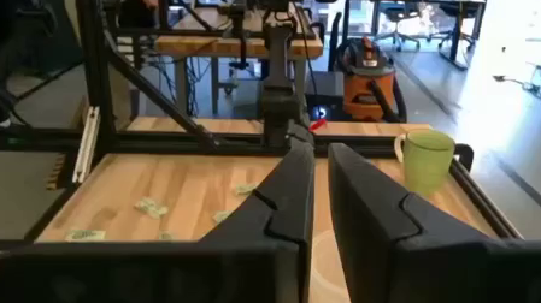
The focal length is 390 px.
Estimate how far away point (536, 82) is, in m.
3.949
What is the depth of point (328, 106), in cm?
228.1
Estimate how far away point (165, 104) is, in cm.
79.9
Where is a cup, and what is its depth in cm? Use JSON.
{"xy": [423, 147], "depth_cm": 69.0}
